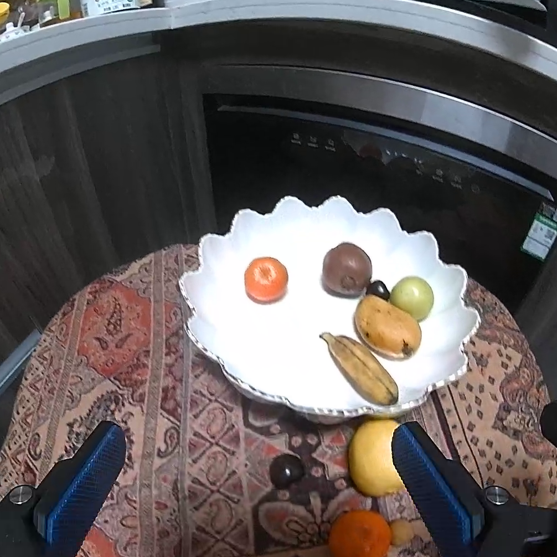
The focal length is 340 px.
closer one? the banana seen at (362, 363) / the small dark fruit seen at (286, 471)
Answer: The small dark fruit.
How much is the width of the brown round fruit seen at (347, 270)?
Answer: 5.4 centimeters.
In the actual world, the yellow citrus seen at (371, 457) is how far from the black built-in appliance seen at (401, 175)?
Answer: 38.6 centimeters.
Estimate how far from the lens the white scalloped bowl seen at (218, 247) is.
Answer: 36.0 centimeters.
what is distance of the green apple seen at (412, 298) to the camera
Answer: 31.7 centimeters.
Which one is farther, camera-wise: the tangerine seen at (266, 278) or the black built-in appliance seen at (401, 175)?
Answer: The black built-in appliance.
